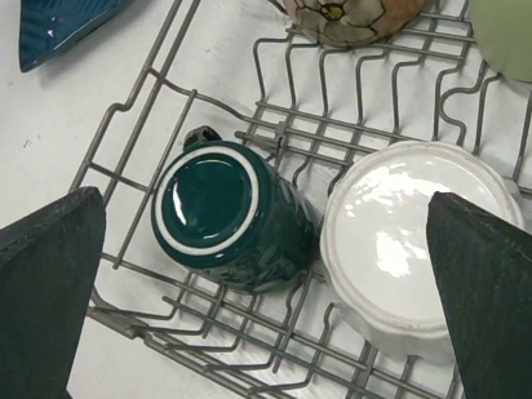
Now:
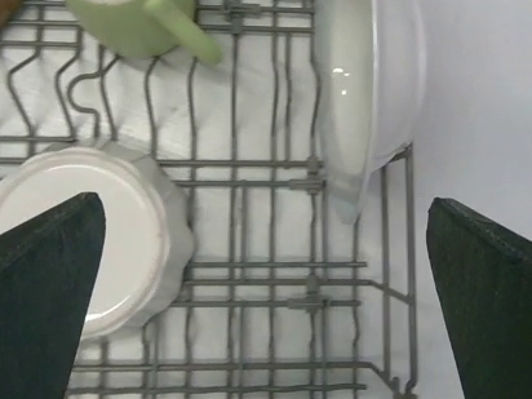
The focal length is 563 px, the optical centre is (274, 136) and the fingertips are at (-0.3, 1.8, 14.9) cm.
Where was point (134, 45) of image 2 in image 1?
[524, 62]
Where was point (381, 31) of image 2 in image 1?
out of view
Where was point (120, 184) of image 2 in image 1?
[482, 189]
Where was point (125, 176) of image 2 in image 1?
[489, 182]
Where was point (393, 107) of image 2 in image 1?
out of view
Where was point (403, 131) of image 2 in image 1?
out of view
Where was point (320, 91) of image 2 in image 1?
out of view
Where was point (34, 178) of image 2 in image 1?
[396, 161]
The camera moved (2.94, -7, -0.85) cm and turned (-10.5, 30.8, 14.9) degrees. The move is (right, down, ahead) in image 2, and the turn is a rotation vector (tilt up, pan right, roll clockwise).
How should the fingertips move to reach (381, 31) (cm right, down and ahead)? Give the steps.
Match in image 1: out of view, so can't triangulate
Depth ~ 25.8 cm
Right of the camera = (x - centre x) * depth / focal length = (381 - 274) * 25.8 / 563 = 4.9 cm
Down from the camera = (y - centre y) * depth / focal length = (31 - 136) * 25.8 / 563 = -4.8 cm
Offset = (right, down, depth) - fingertips = (4.9, -4.8, 25.8) - (-0.3, 1.8, 14.9) = (5.2, -6.6, 10.9) cm
Would the fingertips close on that exact spot? no
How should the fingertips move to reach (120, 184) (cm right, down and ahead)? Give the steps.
Match in image 1: (482, 189)
Lens distortion: small
With the camera's turn undone = (482, 189) rotated by (10.5, -30.8, -14.9) degrees = (165, 70)
Parallax in y = 70 - 184 = -114 px
Pixels from centre = 70 - 136 = -66 px
Depth = (focal length * move down - pixels from centre * move ahead) / parallax = (563 * (-7) - (-66) * (-0.85)) / (-114) = (-3941 - 56.1) / (-114) = -3997.1 / (-114) = 35.1 cm
Right of the camera = (x - centre x) * depth / focal length = (120 - 274) * 35.1 / 563 = -9.6 cm
Down from the camera = (y - centre y) * depth / focal length = (184 - 136) * 35.1 / 563 = 3.0 cm
Offset = (right, down, depth) - fingertips = (-9.6, 3.0, 35.1) - (-0.3, 1.8, 14.9) = (-9.3, 1.2, 20.2) cm
Would the fingertips close on that exact spot? no
